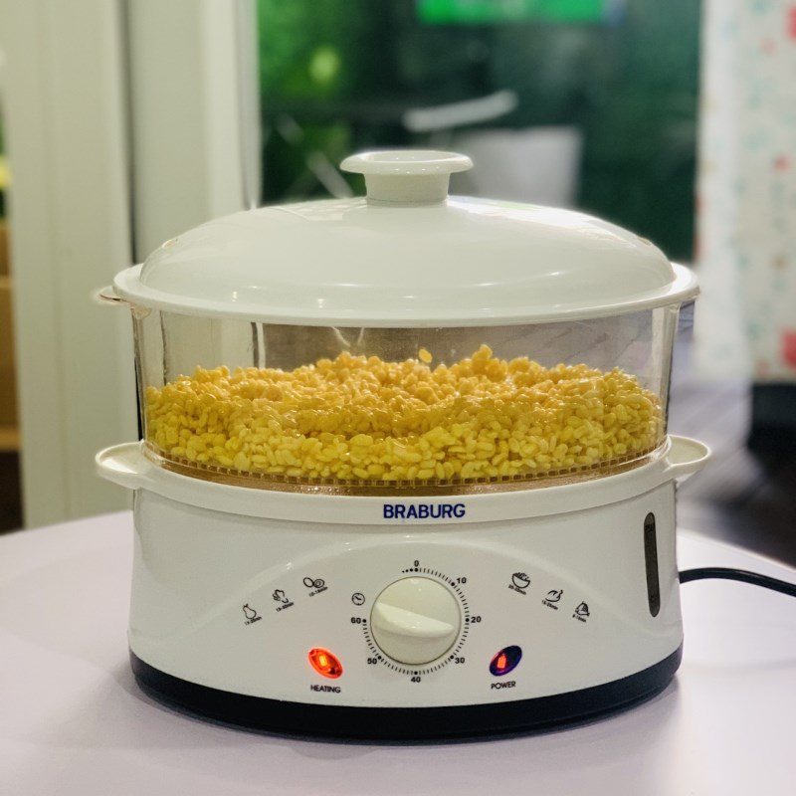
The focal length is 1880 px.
is the camera less than 0.57 m away from the white plastic housing located at column 376, row 557
Write 1 for yes and 0 for no.
0

Can you tell how far the white steamer lid located at column 405, row 258 is from the camera (meters)?
About 0.919 m.

For this image, determine the depth of the food steamer located at column 405, row 464. Measure in meters.
Roughly 0.933 m from the viewpoint.

How far off is the yellow mung bean pile located at column 404, row 417 from whoever took this picture (meters)?
Maybe 0.950 m.

Range to the black base located at column 405, row 718 (meters)?
About 0.933 m from the camera.

